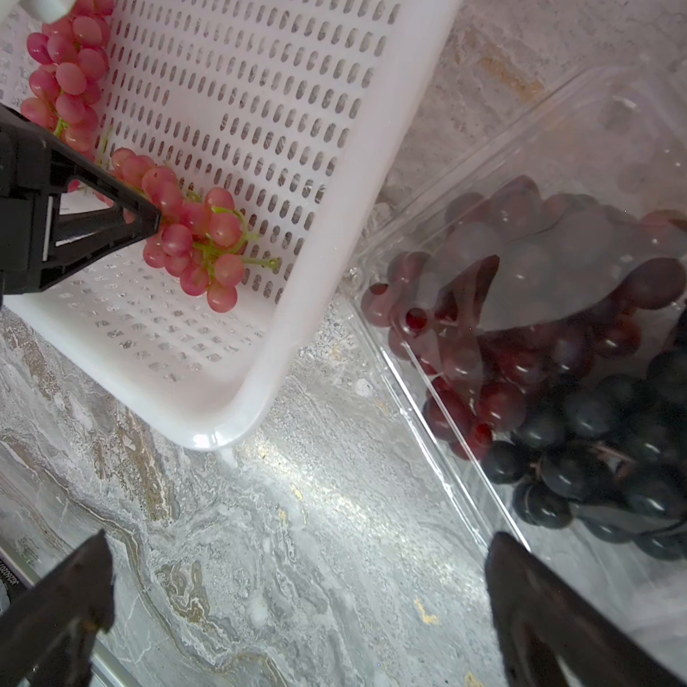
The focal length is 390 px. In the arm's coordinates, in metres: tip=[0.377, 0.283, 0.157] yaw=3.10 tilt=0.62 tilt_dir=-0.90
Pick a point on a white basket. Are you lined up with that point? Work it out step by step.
White basket: at (218, 416)
Going straight down, the gripper lands at: (397, 428)
Offset right in the image ≈ -0.051 m
Offset up in the image ≈ 0.021 m
Image right, in the arm's axes = (cos(yaw), sin(yaw)) = (cos(3.10), sin(3.10)) = (-0.999, 0.042)
Image up, in the arm's axes = (-sin(yaw), cos(yaw)) = (-0.042, -0.999)
Move = offset right * image right + offset up * image up = -0.051 * (-0.999, 0.042) + 0.021 * (-0.042, -0.999) = (0.050, -0.023) m
New position = tip + move = (0.377, 0.283) + (0.050, -0.023) = (0.427, 0.260) m
Length of the move = sqrt(0.050^2 + (-0.023)^2) = 0.055 m
Lined up (within 0.02 m)? 0.055 >= 0.02, so no
